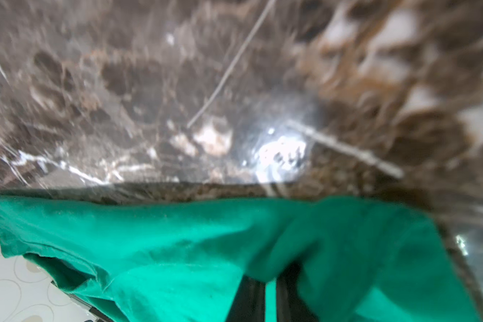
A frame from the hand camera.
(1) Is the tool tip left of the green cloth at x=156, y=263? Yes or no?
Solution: No.
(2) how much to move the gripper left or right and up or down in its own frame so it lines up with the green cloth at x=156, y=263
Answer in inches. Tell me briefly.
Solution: Move the gripper 2.7in to the left and 1.6in down.
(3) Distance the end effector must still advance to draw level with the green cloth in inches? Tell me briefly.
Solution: About 1.4in, forward only.
